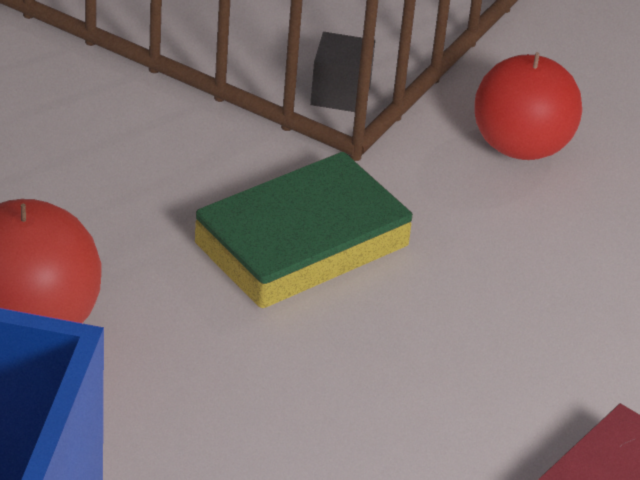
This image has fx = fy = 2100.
- From this vantage point, how far off is the cube located at [337, 71]?
- About 1.30 m.
- How far is the sponge located at [302, 229] from me, looking through this camera?
- About 1.19 m.
- Between the spot at pixel [80, 394] and the spot at pixel [441, 24], what's closest to the camera?
- The spot at pixel [80, 394].
